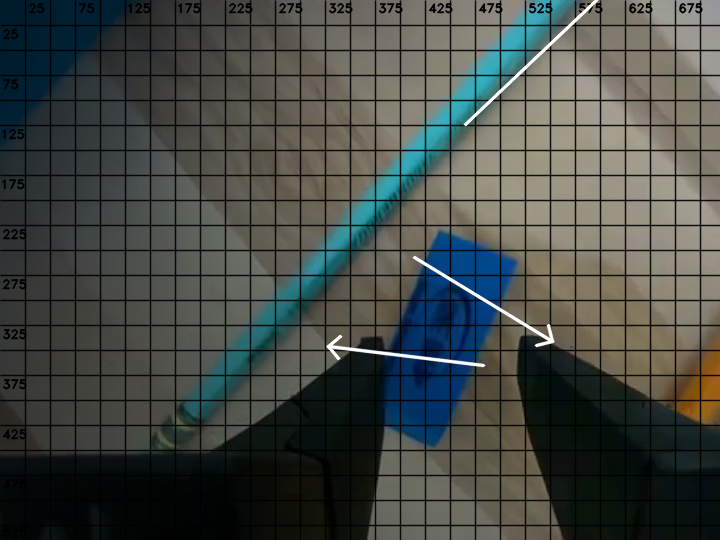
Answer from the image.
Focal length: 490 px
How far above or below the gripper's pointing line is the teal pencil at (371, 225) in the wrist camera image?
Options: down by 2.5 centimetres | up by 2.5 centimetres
up by 2.5 centimetres
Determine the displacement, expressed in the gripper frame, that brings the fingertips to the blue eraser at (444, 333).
Left by 0.1 centimetres / up by 0.2 centimetres / forward by 0.8 centimetres
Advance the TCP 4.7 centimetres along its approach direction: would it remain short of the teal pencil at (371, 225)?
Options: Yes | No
No
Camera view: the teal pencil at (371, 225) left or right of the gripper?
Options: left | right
left
